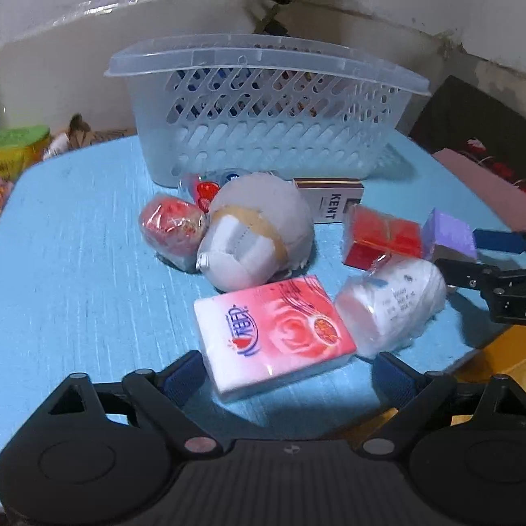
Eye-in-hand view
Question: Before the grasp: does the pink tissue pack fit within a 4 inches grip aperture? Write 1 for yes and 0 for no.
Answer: 1

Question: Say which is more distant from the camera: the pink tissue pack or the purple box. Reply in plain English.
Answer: Between the pink tissue pack and the purple box, the one lying at greater depth is the purple box.

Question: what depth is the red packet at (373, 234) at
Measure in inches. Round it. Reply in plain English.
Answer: The distance between the lens and the red packet at (373, 234) is 8 inches.

